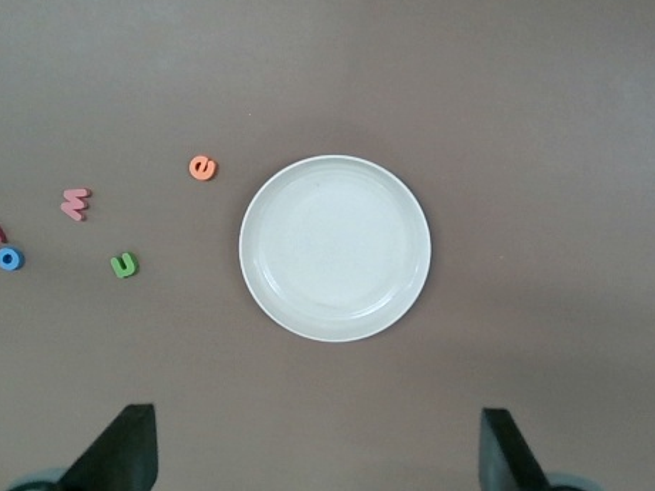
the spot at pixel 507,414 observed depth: 0.138 meters
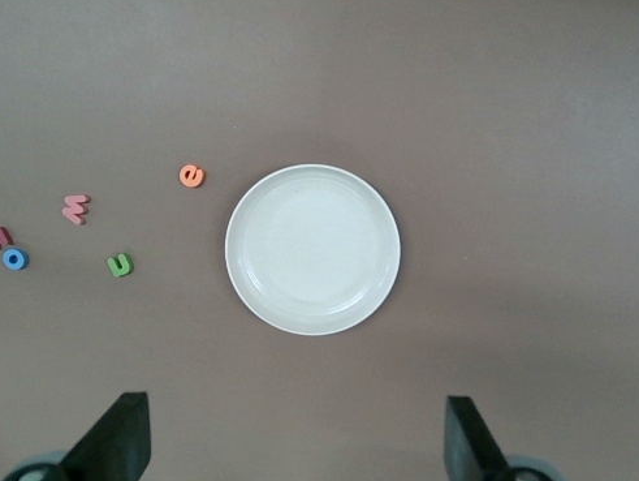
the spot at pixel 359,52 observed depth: 0.553 meters
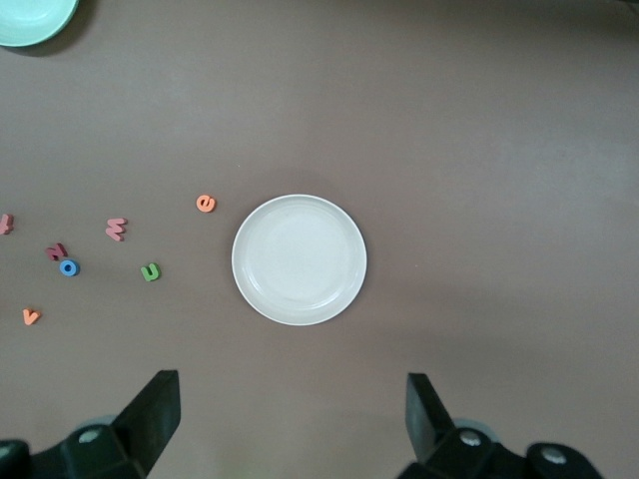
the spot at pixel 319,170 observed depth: 0.574 meters
